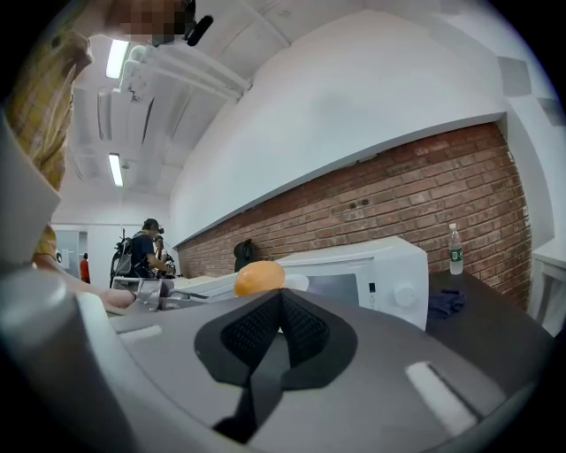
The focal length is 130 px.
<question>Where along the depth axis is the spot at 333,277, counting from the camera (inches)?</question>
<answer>Roughly 13.8 inches.</answer>
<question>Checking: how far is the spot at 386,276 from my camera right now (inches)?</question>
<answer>Roughly 8.1 inches.</answer>
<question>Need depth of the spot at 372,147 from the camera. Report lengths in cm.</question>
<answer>Roughly 51.5 centimetres.</answer>
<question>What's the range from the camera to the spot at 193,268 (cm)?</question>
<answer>Roughly 233.3 centimetres.</answer>
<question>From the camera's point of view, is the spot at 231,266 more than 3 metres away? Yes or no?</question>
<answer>No.</answer>
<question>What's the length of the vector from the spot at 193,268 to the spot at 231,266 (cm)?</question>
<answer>Roughly 159.9 centimetres.</answer>
